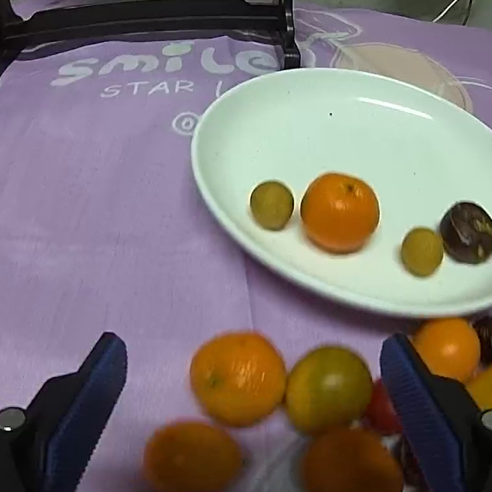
Is the small yellow-green round fruit seen at (271, 204) too wide to fit between gripper fingers opened all the way to 0.05 m? Return JSON.
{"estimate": false}
In the wrist camera image, does the small yellow-green round fruit seen at (271, 204) need to be moved right or left to be at the dark brown wrinkled passion fruit seen at (468, 231)? Return JSON.
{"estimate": "right"}
Which way across the photo must the round orange tangerine be dragged so that it reaches the dark brown wrinkled passion fruit seen at (468, 231)? Answer right or left. Return JSON.
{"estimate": "right"}
